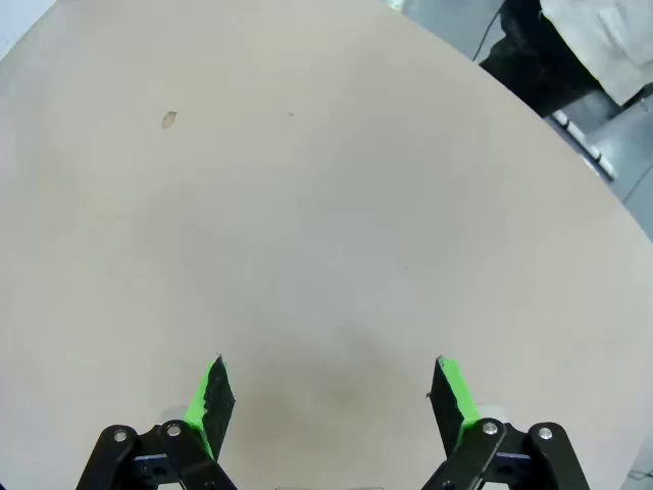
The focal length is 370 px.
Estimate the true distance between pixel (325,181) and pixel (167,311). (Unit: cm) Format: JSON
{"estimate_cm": 14.5}
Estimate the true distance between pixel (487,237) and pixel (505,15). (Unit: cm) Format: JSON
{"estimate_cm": 57.6}
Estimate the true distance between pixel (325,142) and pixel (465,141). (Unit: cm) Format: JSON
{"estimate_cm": 12.1}
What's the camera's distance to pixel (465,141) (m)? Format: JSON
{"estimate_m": 0.290}
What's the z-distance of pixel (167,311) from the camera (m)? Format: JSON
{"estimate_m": 0.234}
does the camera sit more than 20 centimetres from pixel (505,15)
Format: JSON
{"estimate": true}
